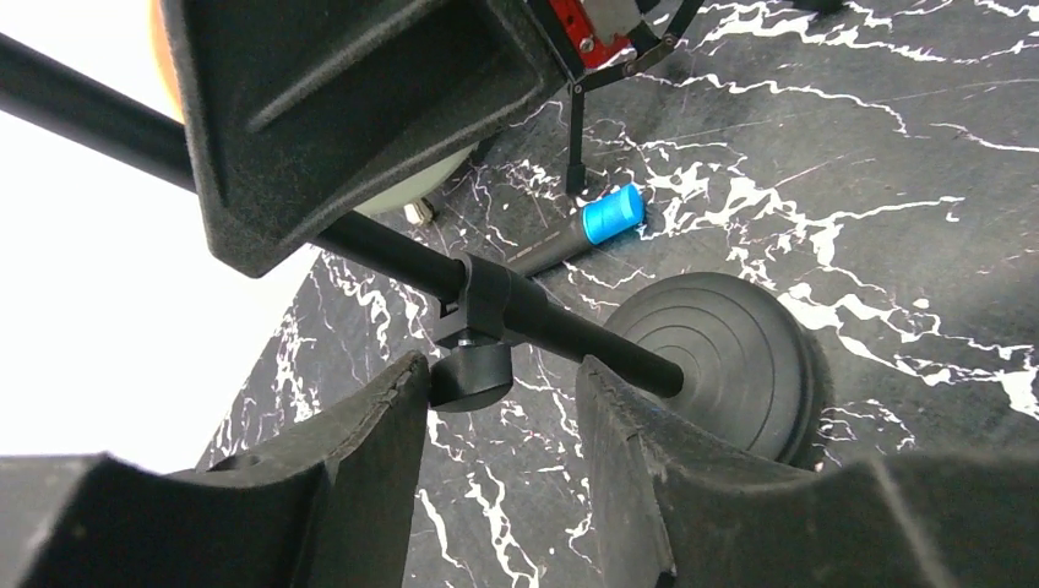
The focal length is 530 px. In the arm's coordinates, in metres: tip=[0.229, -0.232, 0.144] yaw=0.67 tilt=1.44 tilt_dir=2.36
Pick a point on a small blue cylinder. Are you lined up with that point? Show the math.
Small blue cylinder: at (612, 214)
Going straight down, the gripper lands at: (501, 362)
Offset right in the picture ≈ -0.024 m, after correcting for the viewing angle (in raw pixels, the point is right of the landing spot)
Offset up in the picture ≈ 0.132 m
Picture right, in the arm's axes = (cos(yaw), sin(yaw)) = (cos(0.67), sin(0.67)) = (0.784, 0.621)
Picture up, in the arm's axes = (-sin(yaw), cos(yaw)) = (-0.621, 0.784)
Move = offset right · picture right + offset up · picture up = -0.024 · (0.784, 0.621) + 0.132 · (-0.621, 0.784) = (-0.101, 0.089) m
Goal = tip + move = (0.229, -0.232) + (-0.101, 0.089) = (0.128, -0.143) m
Distance to move = √((-0.101)² + 0.089²) = 0.135 m
Lined up (within 0.02 m)? 0.135 ≥ 0.02, so no
